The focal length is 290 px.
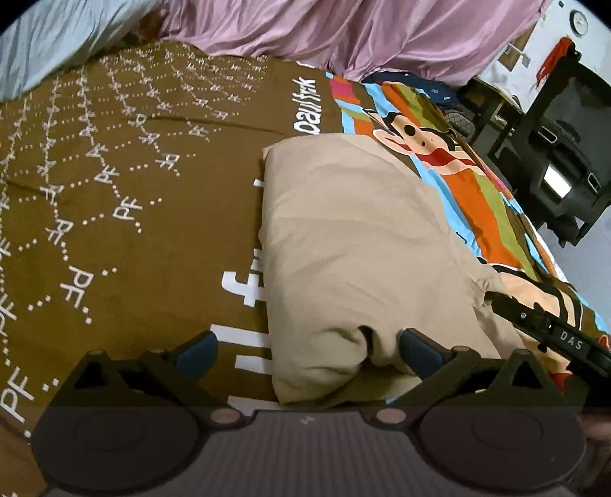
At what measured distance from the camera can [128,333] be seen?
158 mm

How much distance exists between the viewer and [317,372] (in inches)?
5.62

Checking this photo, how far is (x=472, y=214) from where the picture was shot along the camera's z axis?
450 mm

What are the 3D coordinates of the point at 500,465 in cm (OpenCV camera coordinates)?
(3.7, 3.9, 3.5)

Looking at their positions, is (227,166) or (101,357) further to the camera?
(227,166)

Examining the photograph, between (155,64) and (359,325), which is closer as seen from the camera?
(359,325)

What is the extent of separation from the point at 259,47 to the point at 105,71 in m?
0.54

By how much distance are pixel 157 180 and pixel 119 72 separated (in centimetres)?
47.2

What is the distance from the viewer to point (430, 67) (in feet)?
3.57

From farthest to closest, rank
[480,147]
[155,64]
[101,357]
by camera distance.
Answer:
[480,147] → [155,64] → [101,357]

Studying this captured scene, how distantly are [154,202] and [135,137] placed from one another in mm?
156

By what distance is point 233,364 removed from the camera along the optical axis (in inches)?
6.80

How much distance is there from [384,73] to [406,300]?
1276 millimetres

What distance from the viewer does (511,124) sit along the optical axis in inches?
32.91

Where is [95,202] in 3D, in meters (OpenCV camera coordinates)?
(-0.212, -0.063, 0.219)

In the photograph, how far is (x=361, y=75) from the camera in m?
1.02

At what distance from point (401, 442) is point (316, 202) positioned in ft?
0.62

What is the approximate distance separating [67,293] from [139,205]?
11.7 centimetres

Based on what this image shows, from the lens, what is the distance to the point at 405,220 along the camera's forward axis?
0.698 feet

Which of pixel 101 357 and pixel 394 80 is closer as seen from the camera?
pixel 101 357

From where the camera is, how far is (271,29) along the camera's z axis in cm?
75.1

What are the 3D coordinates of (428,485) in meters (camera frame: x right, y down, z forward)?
(0.021, 0.039, 0.036)

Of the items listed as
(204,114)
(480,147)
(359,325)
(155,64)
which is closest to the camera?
(359,325)
